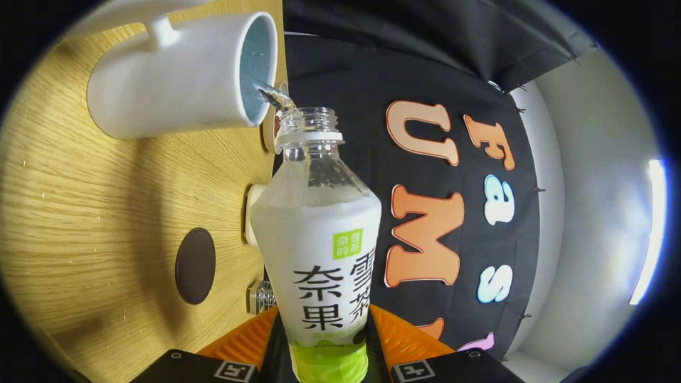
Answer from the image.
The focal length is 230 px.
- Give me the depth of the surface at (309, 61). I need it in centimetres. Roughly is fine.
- The camera is 71 centimetres from the surface at (309, 61).
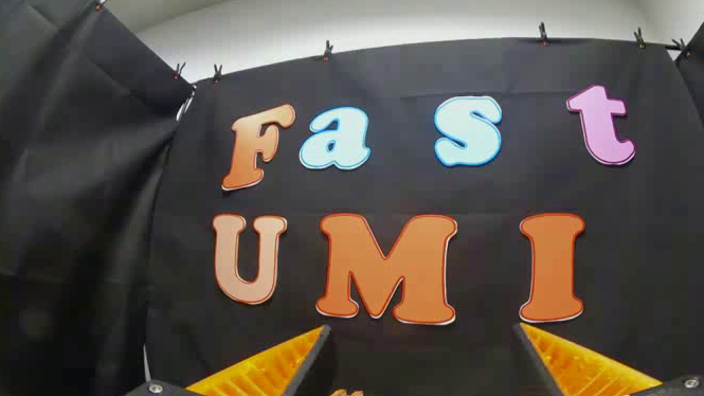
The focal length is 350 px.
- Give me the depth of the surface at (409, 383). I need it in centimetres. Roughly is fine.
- The camera is 66 centimetres from the surface at (409, 383).
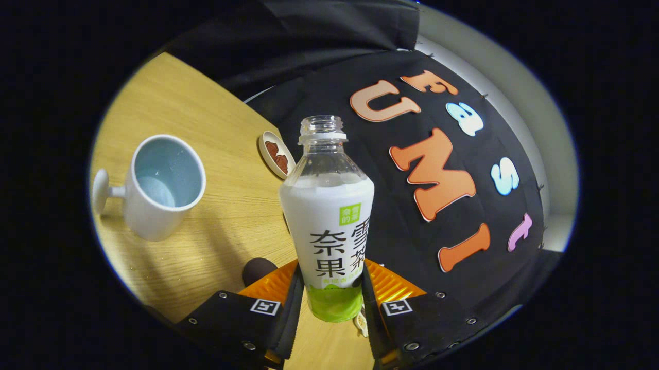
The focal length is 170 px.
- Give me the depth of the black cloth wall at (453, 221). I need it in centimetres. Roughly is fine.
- The camera is 49 centimetres from the black cloth wall at (453, 221).
